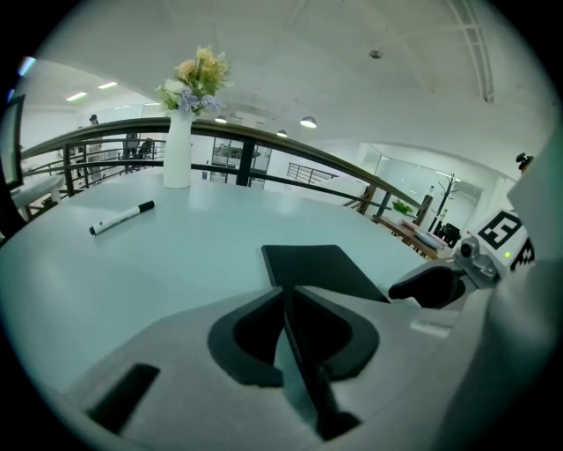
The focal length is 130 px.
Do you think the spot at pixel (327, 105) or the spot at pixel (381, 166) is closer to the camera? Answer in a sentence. Comparing how far the spot at pixel (327, 105) and the spot at pixel (381, 166) are from the camera, the nearer is the spot at pixel (327, 105).
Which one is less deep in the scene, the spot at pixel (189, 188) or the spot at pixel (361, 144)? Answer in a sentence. Of the spot at pixel (189, 188) and the spot at pixel (361, 144), the lower depth value goes to the spot at pixel (189, 188).
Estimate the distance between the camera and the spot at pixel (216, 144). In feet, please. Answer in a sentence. The range from the camera to the spot at pixel (216, 144) is 17.2 feet.
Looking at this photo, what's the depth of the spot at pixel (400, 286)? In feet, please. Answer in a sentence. The spot at pixel (400, 286) sits 0.5 feet from the camera.
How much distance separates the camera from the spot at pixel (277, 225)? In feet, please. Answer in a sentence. Measured from the camera, the spot at pixel (277, 225) is 1.0 feet away.
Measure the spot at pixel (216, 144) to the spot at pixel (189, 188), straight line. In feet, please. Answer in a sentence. The 3D distance between the spot at pixel (216, 144) and the spot at pixel (189, 188) comes to 22.0 feet.
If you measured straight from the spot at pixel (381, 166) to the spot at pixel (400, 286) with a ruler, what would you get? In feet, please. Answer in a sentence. The actual distance between the spot at pixel (381, 166) and the spot at pixel (400, 286) is close to 18.0 feet.
